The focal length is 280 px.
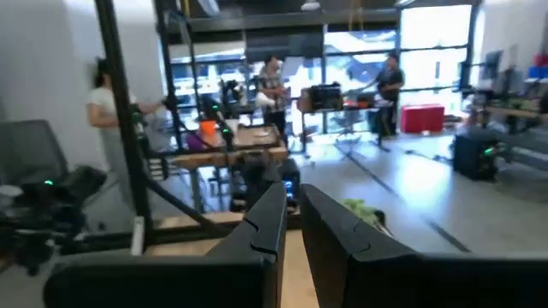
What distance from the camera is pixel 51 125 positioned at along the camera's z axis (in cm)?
275.3

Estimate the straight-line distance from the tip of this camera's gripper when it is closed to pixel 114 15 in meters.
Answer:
0.87

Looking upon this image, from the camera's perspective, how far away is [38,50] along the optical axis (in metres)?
2.65

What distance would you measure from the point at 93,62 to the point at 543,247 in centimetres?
444.7

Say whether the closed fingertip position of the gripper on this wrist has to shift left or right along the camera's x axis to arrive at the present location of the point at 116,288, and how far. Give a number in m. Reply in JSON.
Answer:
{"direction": "left", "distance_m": 0.030}

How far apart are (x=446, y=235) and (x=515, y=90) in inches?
99.77

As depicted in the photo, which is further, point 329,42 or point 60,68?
point 329,42

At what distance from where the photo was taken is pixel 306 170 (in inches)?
162.36

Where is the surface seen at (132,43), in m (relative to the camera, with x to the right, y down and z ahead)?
(-1.801, -1.411, 3.549)

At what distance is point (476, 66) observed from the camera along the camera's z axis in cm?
433.5

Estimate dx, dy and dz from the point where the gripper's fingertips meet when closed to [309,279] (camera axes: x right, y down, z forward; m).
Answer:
(0.084, 0.307, 0.606)

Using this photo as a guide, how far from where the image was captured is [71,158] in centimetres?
281.9

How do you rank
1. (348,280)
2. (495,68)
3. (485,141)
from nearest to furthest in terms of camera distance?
(348,280), (485,141), (495,68)

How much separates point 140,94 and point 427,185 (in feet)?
12.37

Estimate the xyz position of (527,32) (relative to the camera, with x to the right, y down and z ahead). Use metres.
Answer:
(3.550, -1.672, 3.840)

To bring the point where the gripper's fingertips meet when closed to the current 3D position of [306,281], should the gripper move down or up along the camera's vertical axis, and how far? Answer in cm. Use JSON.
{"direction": "down", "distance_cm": 30.8}

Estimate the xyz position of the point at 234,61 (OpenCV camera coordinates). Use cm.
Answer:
(-71.1, -169.8, 514.2)

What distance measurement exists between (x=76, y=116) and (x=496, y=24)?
5793 millimetres

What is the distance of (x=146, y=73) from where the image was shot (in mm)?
3658

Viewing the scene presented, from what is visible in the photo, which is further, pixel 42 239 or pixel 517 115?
pixel 517 115

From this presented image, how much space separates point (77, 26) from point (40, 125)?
1.09 m

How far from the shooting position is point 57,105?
276.4 cm

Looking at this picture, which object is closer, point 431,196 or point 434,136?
point 431,196

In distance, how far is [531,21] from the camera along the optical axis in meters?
3.79

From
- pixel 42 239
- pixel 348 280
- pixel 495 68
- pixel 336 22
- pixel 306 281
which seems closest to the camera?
pixel 348 280

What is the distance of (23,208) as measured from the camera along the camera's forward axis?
776 mm

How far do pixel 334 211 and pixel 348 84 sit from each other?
5.46m
